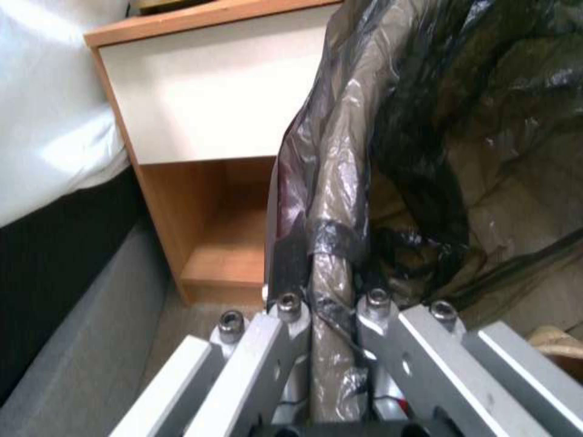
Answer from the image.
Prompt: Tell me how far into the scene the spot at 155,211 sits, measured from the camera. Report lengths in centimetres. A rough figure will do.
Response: 54

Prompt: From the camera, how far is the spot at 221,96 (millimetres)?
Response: 413

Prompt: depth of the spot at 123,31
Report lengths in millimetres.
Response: 393

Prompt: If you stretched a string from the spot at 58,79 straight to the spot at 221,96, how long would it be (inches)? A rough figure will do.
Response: 8

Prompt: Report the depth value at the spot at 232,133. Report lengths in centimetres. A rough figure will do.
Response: 43

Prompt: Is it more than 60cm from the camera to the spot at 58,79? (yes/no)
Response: No

